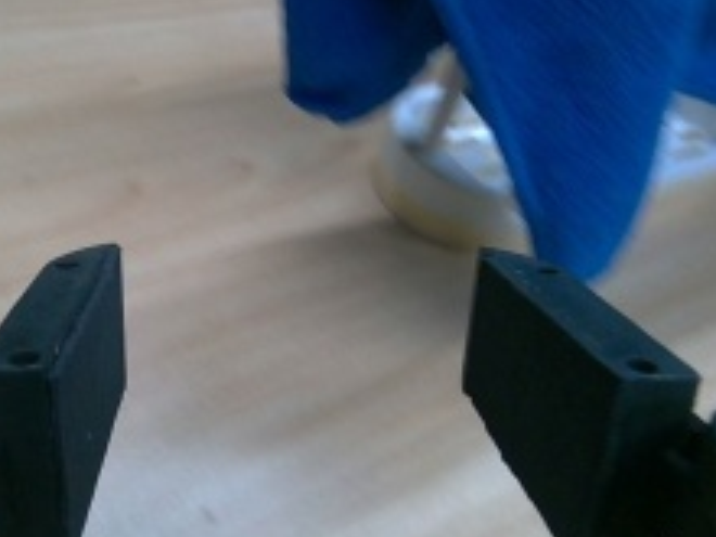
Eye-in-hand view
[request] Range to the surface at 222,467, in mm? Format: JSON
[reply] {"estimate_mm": 170}
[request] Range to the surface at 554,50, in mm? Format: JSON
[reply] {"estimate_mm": 171}
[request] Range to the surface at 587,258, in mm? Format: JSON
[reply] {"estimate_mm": 187}
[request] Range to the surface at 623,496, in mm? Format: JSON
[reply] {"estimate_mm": 79}
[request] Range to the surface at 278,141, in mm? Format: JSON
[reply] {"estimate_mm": 267}
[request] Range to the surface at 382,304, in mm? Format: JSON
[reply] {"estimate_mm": 223}
